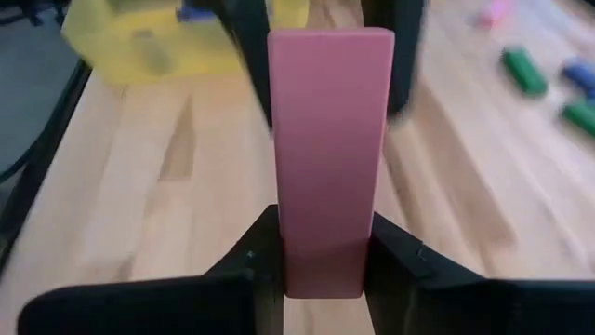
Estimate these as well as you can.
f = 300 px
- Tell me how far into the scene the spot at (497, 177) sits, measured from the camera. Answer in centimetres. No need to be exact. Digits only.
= 28
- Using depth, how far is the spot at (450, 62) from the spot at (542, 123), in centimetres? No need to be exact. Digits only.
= 13
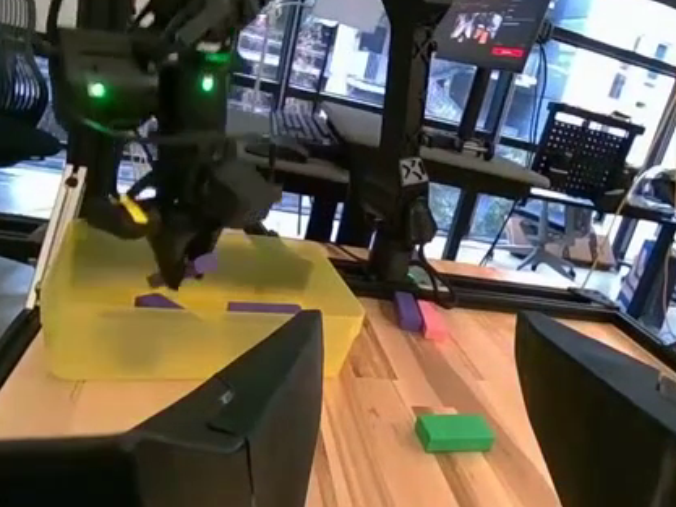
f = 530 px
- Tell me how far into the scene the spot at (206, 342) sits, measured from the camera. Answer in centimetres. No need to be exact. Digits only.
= 43
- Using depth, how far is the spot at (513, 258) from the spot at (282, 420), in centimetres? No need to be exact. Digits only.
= 375
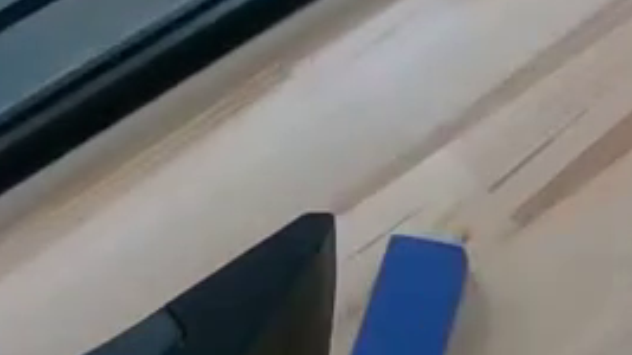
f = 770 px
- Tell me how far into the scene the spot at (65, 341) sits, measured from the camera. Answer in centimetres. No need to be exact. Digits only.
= 29
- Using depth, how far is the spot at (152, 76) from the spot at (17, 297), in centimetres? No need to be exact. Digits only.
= 10
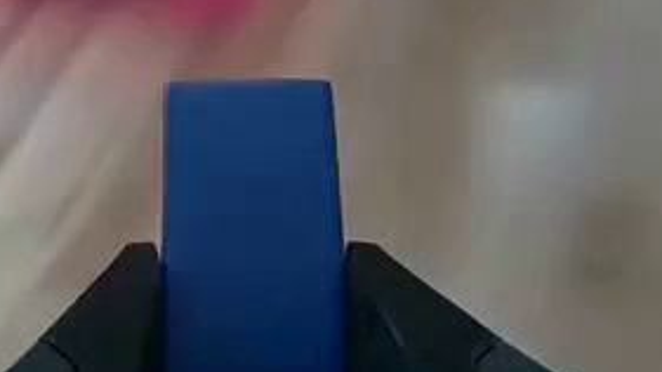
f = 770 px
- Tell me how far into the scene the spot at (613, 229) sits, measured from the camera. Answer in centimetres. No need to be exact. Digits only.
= 33
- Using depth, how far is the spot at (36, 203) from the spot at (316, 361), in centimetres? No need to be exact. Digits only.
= 27
